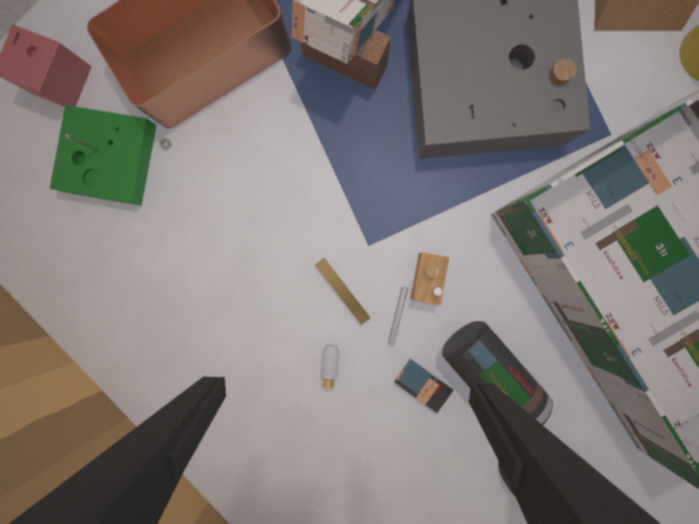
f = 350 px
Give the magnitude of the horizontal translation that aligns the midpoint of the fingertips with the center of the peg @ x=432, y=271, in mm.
97
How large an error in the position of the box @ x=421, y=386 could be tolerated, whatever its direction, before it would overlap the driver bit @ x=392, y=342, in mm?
27
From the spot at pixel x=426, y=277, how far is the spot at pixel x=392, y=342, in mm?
95
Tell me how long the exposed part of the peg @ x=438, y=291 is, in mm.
17
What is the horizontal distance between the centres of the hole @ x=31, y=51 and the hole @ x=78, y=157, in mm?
128
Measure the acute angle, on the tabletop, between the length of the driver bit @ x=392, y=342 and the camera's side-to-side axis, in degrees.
76
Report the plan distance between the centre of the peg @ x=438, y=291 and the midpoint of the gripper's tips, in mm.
95
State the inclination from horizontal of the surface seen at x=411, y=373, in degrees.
1
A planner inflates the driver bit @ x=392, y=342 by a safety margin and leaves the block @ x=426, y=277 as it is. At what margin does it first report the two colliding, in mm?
5
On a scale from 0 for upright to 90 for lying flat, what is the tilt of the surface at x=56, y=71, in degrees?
0
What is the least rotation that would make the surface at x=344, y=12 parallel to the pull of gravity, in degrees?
62
